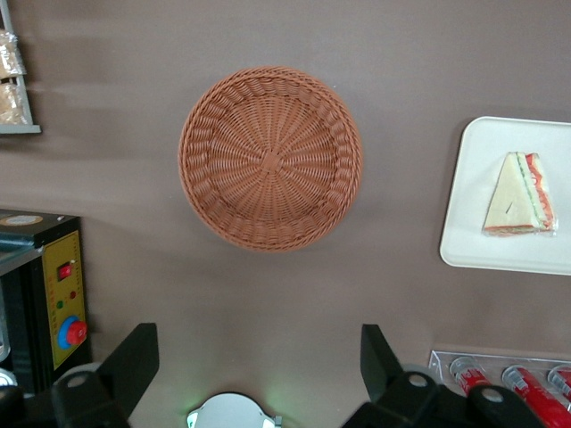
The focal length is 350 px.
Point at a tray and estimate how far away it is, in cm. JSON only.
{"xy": [482, 224], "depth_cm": 61.9}
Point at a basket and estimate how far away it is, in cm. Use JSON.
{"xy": [270, 159], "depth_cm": 59.2}
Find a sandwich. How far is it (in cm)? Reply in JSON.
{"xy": [519, 196], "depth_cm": 59.2}
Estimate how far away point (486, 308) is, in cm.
66.3
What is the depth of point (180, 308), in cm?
68.4
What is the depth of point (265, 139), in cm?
58.3
